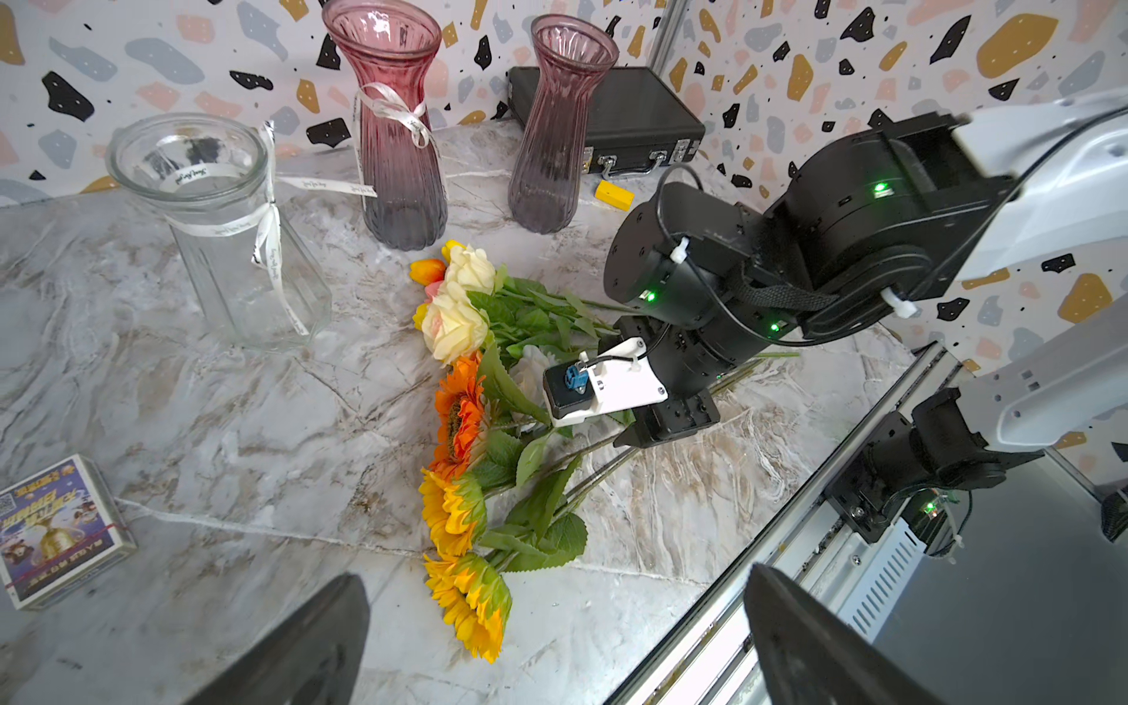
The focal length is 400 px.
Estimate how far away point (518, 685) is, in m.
0.324
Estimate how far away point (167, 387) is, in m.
0.368
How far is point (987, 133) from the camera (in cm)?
18.3
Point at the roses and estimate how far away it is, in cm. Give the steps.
Location: (456, 324)
Edge pixels: (433, 298), (468, 353)
Size in the image = sqrt((468 - 433)**2 + (353 - 298)**2) = 65 px
Physical size ~ 6.0 cm
Distance = focal length * physical size / size in the image = 400 * 6.0 / 65 = 36.9 cm
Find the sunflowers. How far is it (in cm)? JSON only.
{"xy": [459, 420], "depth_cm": 34.0}
